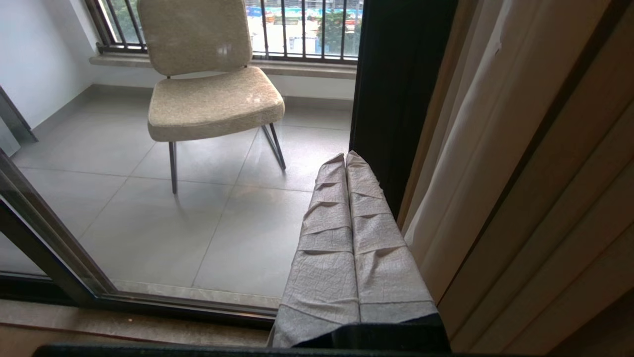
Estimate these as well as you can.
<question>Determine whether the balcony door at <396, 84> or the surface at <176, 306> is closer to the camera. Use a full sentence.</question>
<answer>Comparing how far the balcony door at <396, 84> and the surface at <176, 306> are from the camera, the nearer is the balcony door at <396, 84>.</answer>
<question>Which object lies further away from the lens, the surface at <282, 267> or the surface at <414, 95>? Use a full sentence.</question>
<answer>Of the surface at <282, 267> and the surface at <414, 95>, the more remote from the camera is the surface at <282, 267>.</answer>
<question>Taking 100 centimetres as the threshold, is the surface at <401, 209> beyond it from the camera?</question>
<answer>No</answer>
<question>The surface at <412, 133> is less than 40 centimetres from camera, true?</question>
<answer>No</answer>
